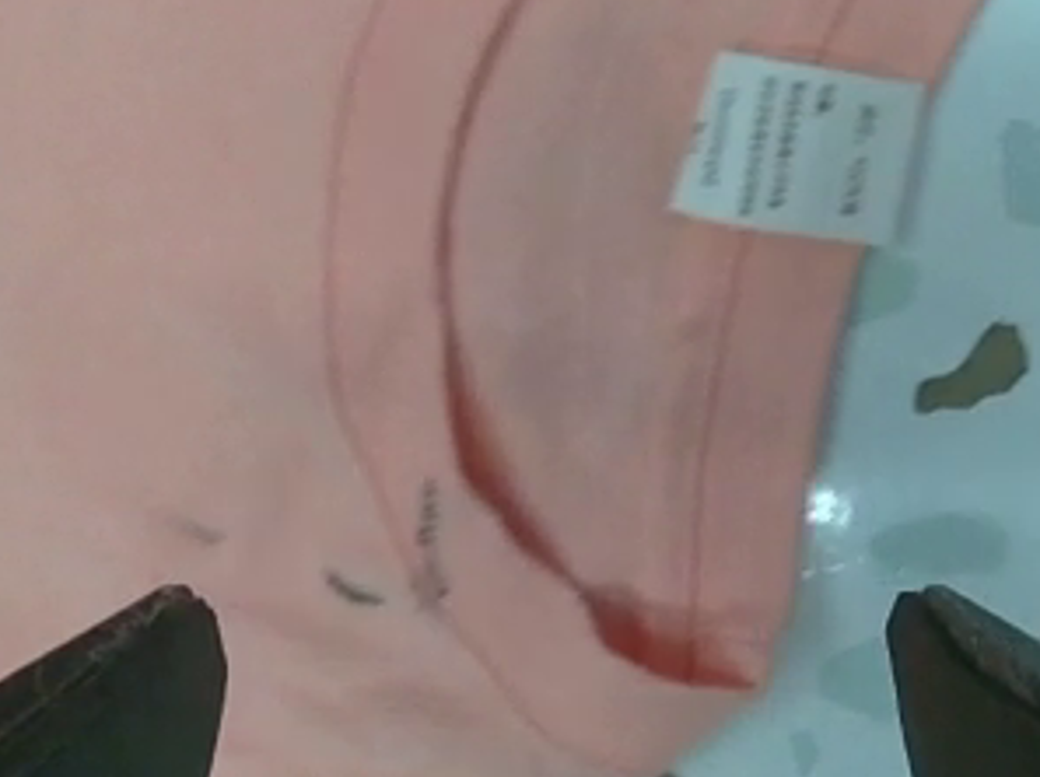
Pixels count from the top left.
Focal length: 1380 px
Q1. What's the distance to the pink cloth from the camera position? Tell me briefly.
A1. The camera is 243 millimeters from the pink cloth.

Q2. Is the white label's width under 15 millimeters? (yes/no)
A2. No

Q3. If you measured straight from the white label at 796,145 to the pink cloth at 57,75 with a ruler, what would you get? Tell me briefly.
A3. About 131 millimeters, straight-line.

